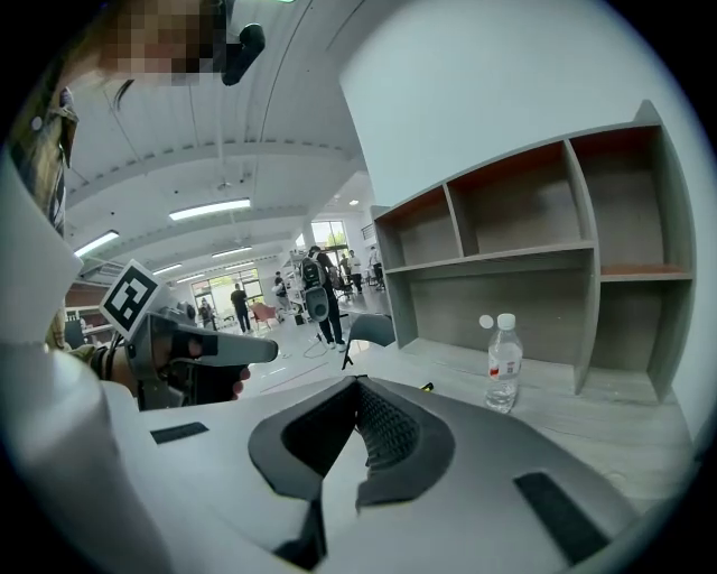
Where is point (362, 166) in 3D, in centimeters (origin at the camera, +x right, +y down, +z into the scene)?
(3.4, -191.5, 223.6)

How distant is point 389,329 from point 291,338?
2.970 metres

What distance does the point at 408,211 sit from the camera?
1.908 ft

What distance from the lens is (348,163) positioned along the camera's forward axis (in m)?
2.209

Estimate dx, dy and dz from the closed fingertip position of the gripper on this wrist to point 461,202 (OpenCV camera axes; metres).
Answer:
(0.294, -0.308, 0.301)

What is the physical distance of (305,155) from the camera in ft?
5.745

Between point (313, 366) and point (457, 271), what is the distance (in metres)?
2.155

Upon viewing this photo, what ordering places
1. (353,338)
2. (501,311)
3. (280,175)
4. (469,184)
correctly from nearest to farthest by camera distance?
1. (469,184)
2. (501,311)
3. (353,338)
4. (280,175)

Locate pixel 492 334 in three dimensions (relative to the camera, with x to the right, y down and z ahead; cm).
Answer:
(45.6, 14.8, 48.8)

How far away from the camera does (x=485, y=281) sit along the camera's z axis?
18.70 inches

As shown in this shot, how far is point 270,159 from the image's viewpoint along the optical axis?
1734 mm

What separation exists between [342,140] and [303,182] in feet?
3.309

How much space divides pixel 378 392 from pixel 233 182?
3.026 meters

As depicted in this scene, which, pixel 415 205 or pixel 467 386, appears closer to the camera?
pixel 467 386

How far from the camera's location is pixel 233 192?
2061 mm

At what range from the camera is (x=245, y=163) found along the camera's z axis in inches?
63.41

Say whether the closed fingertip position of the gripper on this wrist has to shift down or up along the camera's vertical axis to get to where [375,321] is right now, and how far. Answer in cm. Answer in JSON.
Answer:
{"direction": "down", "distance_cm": 13.1}

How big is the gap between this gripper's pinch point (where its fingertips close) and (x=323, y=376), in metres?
2.028

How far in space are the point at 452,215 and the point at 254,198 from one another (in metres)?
3.322

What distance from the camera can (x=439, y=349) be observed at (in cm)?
62.5

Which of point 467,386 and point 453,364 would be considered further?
point 453,364

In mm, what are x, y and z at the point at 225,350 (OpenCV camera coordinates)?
(-125, 54, 128)

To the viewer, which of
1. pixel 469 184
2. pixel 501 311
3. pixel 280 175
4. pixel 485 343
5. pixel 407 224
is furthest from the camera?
pixel 280 175

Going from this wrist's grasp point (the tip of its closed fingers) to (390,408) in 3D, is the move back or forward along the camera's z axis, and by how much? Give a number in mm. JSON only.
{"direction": "back", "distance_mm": 35}

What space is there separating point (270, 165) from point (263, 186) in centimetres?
54.0

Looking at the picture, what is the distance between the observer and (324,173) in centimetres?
240.4

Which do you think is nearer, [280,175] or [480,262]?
[480,262]
